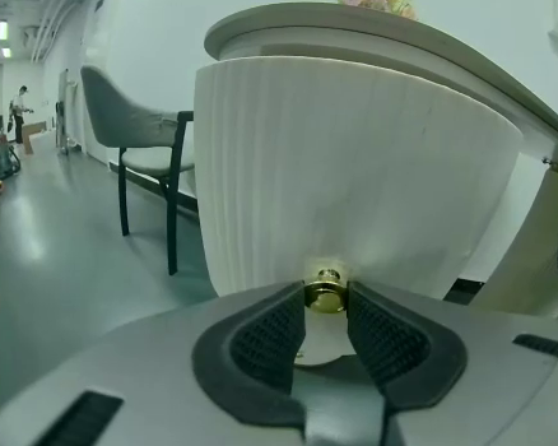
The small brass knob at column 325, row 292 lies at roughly 0.103 meters from the camera.
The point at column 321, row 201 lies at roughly 0.101 meters from the camera.
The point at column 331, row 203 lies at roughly 0.099 meters from the camera.
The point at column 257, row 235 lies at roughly 0.122 meters from the camera.
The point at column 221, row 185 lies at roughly 0.124 meters from the camera.
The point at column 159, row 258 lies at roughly 0.927 meters from the camera.
